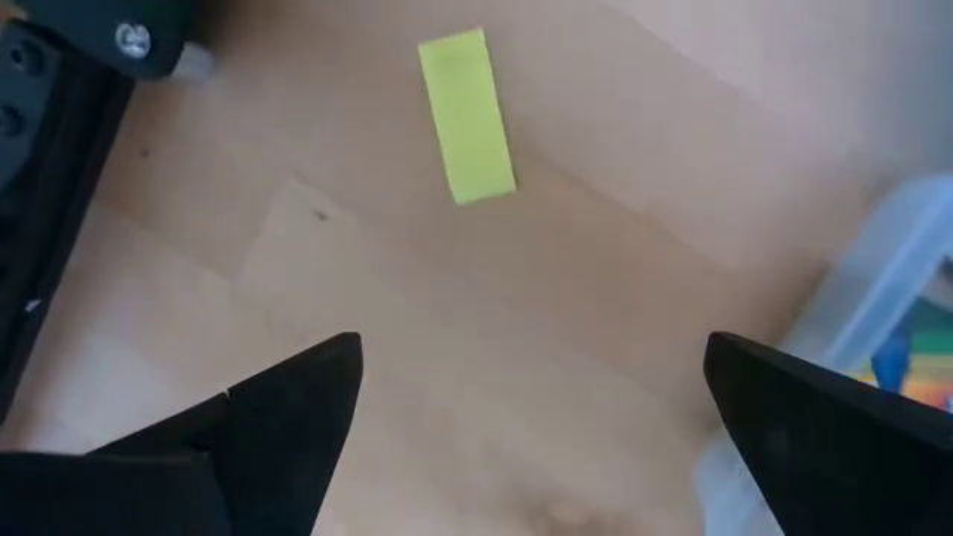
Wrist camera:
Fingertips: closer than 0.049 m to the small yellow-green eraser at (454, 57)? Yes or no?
No.
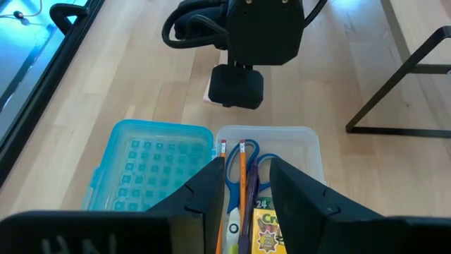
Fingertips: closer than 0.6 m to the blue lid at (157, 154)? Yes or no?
Yes.
